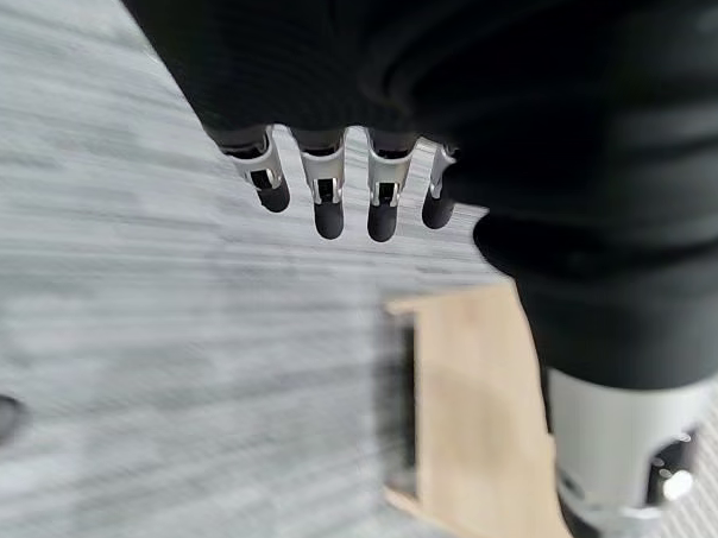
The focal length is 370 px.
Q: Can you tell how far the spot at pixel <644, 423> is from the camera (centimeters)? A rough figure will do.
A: Around 9cm.
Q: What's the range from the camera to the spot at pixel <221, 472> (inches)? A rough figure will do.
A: Around 21in.
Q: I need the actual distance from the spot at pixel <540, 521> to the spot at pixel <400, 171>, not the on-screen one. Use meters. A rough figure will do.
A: My estimate is 0.56m.
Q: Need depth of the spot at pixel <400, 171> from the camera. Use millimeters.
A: Around 158mm.
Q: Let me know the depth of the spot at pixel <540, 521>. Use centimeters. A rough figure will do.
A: Around 49cm.
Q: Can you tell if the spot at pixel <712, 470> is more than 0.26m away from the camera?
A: yes
